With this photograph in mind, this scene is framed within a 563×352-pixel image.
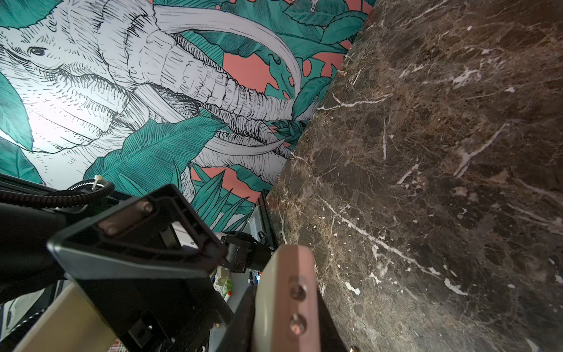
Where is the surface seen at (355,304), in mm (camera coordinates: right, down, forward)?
(116, 173, 301)

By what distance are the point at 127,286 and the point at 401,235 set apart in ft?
1.01

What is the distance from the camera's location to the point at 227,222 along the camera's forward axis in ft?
2.80

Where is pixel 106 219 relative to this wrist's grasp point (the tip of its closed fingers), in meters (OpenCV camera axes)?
(-0.098, -0.030, 0.018)

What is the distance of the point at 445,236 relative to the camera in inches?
9.18

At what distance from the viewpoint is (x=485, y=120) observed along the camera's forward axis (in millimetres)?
239

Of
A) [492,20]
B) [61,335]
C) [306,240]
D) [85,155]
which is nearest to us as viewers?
[61,335]

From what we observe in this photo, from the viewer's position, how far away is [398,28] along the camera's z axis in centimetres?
44.0

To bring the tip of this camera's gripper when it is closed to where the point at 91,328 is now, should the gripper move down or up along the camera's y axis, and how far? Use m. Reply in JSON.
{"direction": "down", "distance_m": 0.035}

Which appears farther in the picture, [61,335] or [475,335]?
[475,335]

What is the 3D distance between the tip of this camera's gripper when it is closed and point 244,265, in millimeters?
414

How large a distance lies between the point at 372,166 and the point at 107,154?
2.570 feet

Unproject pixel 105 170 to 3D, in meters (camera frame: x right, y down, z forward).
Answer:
(-0.583, -0.037, 0.660)

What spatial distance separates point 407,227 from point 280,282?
0.28 meters

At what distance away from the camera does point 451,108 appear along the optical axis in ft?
0.92

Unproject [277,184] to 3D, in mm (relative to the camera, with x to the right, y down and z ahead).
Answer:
(-5, 8, 709)

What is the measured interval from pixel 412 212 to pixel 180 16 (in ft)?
2.28

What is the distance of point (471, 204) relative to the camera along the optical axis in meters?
0.22

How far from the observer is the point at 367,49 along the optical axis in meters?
0.52

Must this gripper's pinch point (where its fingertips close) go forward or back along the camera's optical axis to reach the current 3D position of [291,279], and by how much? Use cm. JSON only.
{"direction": "back", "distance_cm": 2.7}

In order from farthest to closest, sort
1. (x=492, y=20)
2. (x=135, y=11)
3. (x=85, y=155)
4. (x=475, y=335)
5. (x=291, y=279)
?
1. (x=85, y=155)
2. (x=135, y=11)
3. (x=492, y=20)
4. (x=475, y=335)
5. (x=291, y=279)

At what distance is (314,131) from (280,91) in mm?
188

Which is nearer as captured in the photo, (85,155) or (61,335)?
(61,335)

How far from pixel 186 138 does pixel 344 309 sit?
2.091 feet

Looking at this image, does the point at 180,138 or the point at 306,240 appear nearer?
the point at 306,240

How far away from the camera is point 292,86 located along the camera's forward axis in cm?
67.0

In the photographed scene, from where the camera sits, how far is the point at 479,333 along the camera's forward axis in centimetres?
18.4
